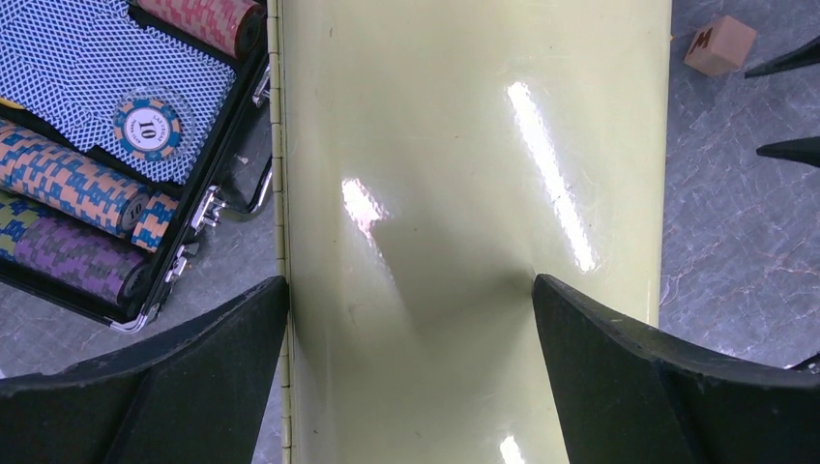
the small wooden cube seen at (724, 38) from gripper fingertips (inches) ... 13.2
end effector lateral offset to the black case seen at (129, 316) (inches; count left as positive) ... +7.6
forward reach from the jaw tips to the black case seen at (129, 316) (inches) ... 2.2
